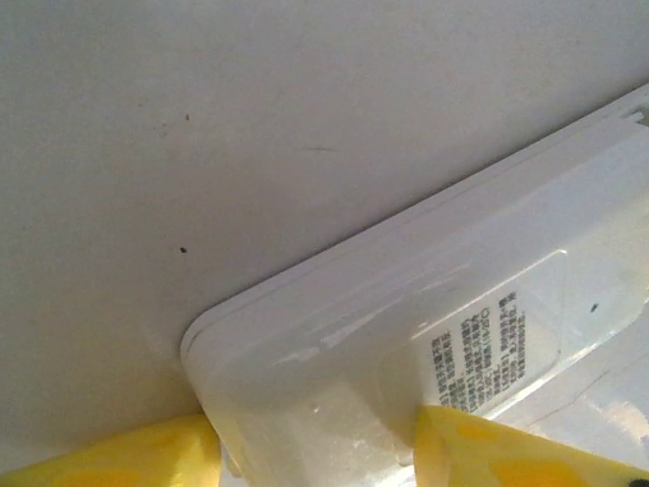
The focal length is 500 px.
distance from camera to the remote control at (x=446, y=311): 0.08 meters
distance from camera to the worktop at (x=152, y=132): 0.07 meters
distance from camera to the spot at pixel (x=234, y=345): 0.07 meters
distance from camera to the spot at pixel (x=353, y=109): 0.08 meters
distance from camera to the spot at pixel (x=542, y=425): 0.16 meters
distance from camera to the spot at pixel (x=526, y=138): 0.10 meters
